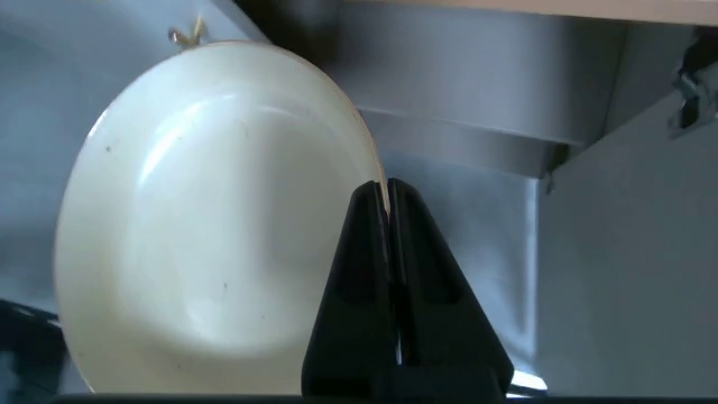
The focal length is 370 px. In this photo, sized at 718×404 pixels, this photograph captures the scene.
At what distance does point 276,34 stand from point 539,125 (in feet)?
1.36

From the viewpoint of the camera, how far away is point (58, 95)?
0.62m

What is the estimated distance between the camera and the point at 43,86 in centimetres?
59.1

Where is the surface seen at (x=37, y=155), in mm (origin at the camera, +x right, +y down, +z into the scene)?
(-528, -77, 609)

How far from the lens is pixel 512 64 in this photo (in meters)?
0.48

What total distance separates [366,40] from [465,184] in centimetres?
48.3

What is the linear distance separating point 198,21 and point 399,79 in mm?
271

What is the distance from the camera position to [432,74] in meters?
0.52

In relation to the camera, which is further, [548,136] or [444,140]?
[444,140]

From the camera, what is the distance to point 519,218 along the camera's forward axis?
0.88 metres

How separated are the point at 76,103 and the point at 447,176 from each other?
2.544 ft

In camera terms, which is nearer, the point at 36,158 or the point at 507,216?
the point at 36,158

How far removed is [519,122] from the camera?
0.47 metres

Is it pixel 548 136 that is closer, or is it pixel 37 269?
pixel 548 136

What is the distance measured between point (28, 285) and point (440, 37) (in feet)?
2.65

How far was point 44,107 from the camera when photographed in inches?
23.64

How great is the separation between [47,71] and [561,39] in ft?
2.52

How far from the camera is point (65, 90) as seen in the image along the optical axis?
62.3 cm

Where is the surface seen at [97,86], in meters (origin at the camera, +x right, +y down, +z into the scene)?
(-0.466, -0.206, 0.661)

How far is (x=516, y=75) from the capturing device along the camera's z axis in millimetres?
481

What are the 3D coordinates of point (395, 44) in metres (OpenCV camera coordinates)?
(0.055, -0.228, 0.535)
